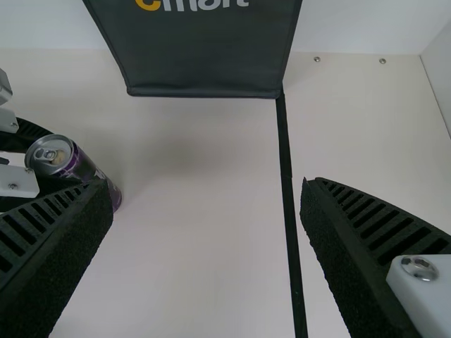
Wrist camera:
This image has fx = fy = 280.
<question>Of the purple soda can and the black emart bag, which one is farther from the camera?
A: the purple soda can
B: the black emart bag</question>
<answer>B: the black emart bag</answer>
